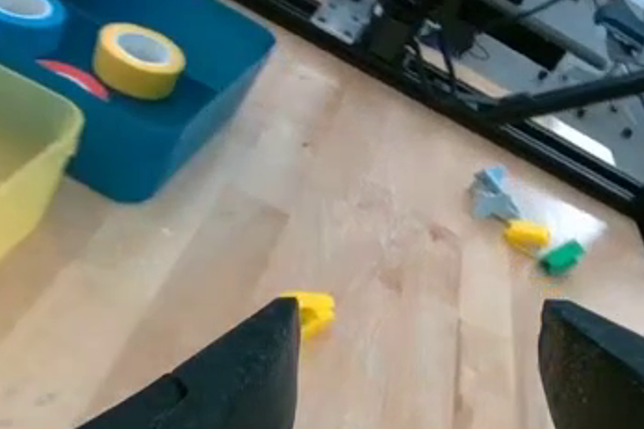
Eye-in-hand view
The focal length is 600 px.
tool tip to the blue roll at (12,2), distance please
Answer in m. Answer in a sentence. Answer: Right now, the blue roll at (12,2) is 0.421 m from the gripper tips.
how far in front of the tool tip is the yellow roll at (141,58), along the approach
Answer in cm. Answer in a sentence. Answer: The forward distance from the fingertips along the tool axis to the yellow roll at (141,58) is 36.2 cm.
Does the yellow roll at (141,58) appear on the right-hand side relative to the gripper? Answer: No
